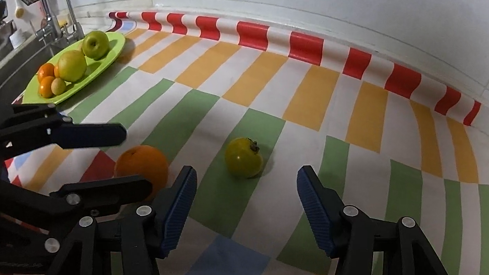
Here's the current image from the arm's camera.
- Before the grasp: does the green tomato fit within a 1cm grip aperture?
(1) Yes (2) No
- 2
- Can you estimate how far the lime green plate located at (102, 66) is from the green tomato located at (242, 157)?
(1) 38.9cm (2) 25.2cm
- 2
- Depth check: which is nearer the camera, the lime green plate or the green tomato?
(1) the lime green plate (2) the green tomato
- 2
